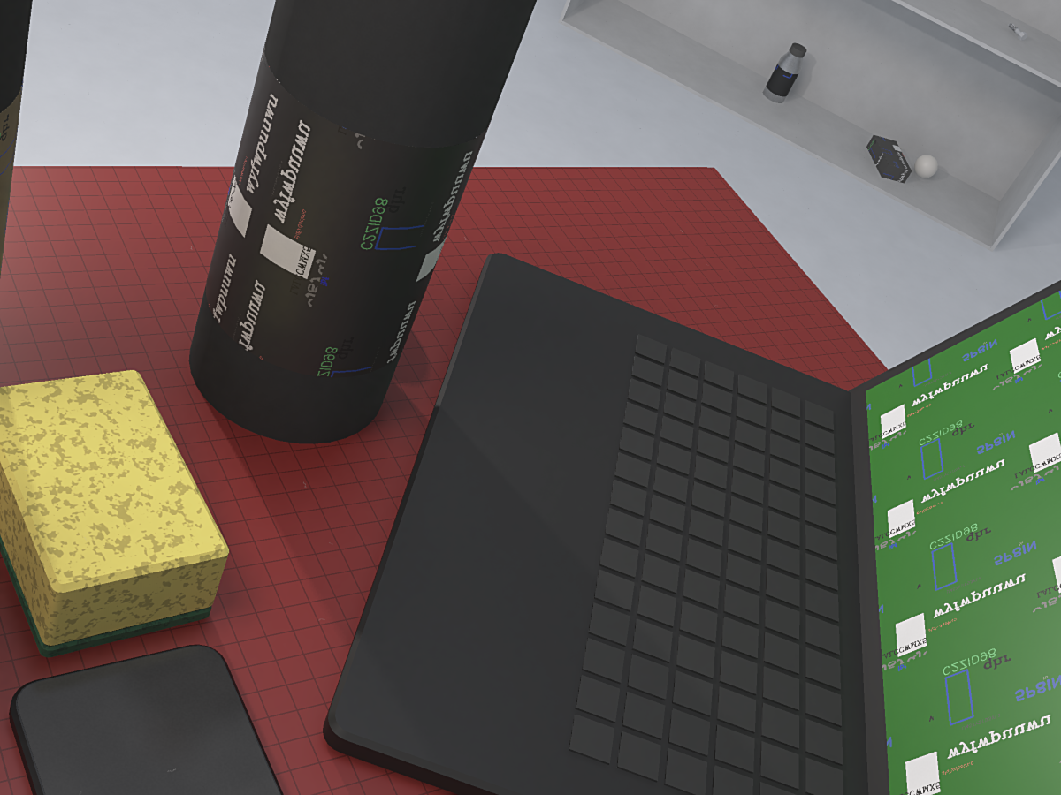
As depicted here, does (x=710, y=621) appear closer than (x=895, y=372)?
Yes

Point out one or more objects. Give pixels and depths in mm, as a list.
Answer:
- laptop (717, 564): 584 mm

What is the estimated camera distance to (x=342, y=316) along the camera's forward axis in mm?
522

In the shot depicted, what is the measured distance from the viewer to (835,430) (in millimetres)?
690

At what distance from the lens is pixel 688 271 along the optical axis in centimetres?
77.5

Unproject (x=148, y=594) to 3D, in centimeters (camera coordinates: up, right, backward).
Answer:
(-6.8, -13.1, -45.7)

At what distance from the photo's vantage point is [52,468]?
0.46 meters

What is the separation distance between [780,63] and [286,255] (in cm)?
214.7

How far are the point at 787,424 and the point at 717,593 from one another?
13.7 cm

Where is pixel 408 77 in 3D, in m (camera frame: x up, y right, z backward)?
(0.109, -0.042, -0.453)

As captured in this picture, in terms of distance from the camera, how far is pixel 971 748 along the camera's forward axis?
19.75 inches

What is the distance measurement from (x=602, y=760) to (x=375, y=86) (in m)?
0.25

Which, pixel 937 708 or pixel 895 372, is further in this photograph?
pixel 895 372

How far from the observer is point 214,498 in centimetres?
53.0

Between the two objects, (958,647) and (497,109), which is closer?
(958,647)

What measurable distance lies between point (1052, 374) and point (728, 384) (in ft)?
0.51

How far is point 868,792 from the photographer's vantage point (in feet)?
1.71

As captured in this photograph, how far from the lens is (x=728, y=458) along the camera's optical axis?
0.64 metres
